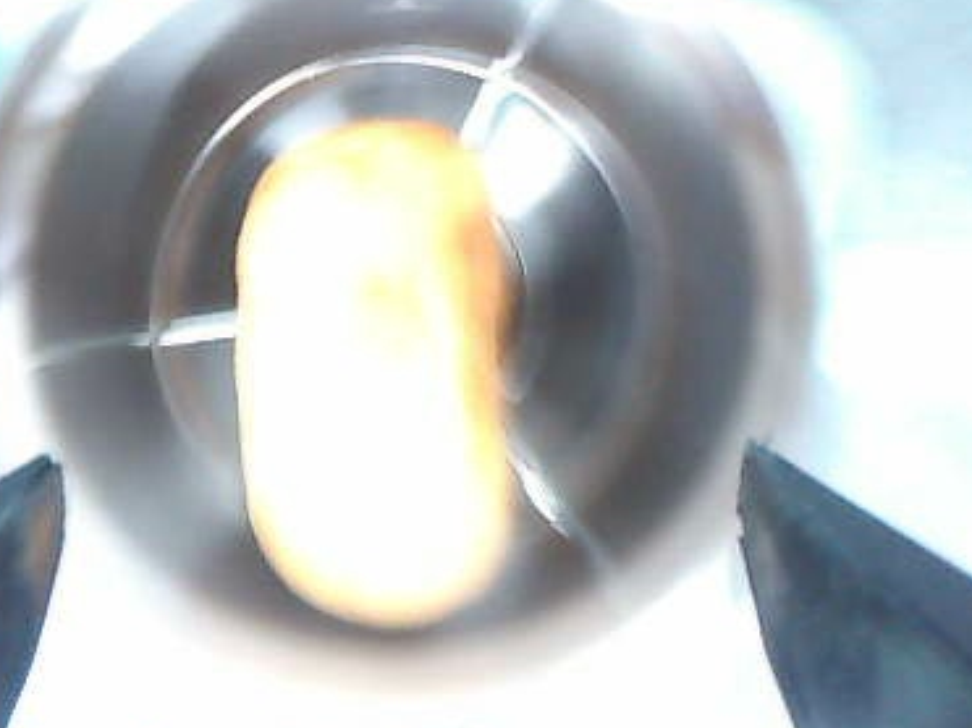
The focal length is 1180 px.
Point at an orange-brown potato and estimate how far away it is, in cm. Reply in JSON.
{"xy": [368, 365], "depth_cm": 21.5}
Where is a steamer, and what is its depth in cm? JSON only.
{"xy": [64, 291], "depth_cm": 23.7}
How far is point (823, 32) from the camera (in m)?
0.355
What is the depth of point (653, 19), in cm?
21.8
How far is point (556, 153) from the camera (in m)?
0.273
